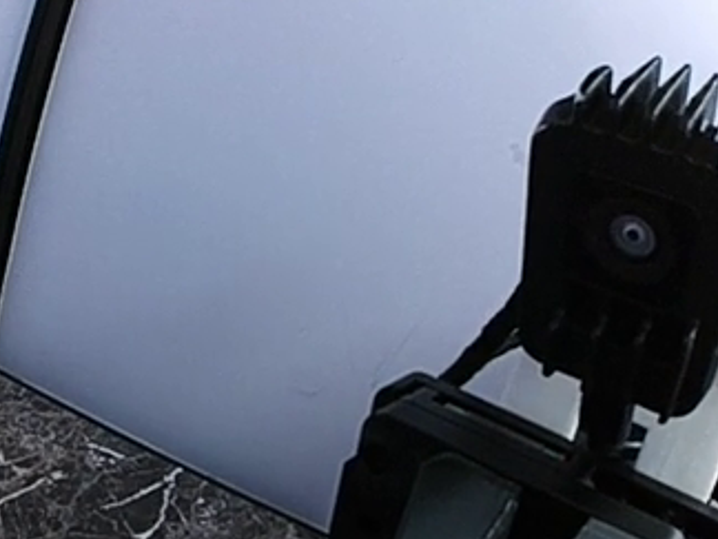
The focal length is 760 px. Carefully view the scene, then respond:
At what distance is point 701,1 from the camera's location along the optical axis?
2.002 ft

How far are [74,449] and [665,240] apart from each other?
2.221ft

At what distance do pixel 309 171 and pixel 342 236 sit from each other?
69 millimetres

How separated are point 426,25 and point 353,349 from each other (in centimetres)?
31.6

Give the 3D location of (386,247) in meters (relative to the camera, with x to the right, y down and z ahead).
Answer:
(0.026, -0.021, 0.718)

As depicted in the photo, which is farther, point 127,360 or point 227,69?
point 127,360

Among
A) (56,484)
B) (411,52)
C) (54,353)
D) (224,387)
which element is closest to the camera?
(56,484)

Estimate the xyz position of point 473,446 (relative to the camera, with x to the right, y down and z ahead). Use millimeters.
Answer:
(24, 36, 153)

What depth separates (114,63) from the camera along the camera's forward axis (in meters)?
0.762

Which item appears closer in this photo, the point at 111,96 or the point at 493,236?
the point at 493,236

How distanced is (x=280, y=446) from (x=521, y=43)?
1.529ft

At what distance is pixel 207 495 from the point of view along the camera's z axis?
0.686 meters

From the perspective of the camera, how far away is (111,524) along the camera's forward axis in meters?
0.593

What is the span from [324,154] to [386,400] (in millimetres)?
566

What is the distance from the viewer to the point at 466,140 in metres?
0.684

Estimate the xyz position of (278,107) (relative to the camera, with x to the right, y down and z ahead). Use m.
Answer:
(-0.077, -0.157, 0.725)

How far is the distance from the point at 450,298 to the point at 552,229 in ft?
1.965

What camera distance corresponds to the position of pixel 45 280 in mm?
823

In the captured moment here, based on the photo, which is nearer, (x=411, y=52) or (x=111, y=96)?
(x=411, y=52)

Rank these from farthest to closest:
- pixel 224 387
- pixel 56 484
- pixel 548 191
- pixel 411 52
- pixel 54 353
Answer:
1. pixel 54 353
2. pixel 224 387
3. pixel 411 52
4. pixel 56 484
5. pixel 548 191

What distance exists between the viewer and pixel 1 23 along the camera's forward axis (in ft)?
2.294

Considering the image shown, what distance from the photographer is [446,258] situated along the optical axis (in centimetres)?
70.5

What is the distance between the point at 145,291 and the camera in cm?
79.0
